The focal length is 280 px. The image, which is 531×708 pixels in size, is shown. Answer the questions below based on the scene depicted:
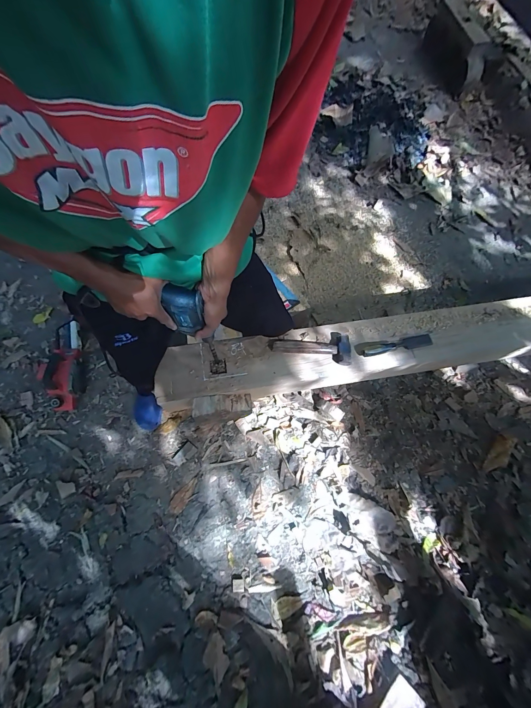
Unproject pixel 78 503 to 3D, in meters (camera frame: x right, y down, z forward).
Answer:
(-0.693, 0.554, 1.052)

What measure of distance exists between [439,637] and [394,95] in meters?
2.661

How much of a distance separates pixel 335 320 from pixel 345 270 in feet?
0.915

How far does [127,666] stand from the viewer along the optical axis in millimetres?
887

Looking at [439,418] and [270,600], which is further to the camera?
[439,418]

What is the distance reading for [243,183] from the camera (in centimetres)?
27.9

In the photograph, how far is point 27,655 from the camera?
0.896 metres

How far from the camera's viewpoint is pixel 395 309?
1327 millimetres

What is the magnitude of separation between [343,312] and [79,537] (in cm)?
138.0

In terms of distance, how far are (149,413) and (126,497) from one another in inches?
12.37

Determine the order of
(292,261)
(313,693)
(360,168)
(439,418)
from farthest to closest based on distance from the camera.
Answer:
(360,168) > (292,261) > (439,418) > (313,693)

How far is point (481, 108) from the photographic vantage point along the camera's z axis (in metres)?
1.826

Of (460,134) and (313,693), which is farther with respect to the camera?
(460,134)

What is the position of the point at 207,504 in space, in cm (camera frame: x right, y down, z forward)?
(-21.8, 56.2, 106.0)

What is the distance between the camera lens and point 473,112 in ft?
5.992

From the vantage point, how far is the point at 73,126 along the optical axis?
0.569 ft

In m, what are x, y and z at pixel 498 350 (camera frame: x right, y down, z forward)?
(0.721, -0.011, 0.879)

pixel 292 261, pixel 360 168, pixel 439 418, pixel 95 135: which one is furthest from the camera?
pixel 360 168

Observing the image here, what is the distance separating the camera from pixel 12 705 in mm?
853

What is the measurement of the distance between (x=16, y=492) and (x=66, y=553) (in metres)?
0.297

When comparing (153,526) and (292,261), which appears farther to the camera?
(292,261)

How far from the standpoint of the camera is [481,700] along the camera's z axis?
2.713ft

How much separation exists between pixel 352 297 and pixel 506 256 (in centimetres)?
83.6
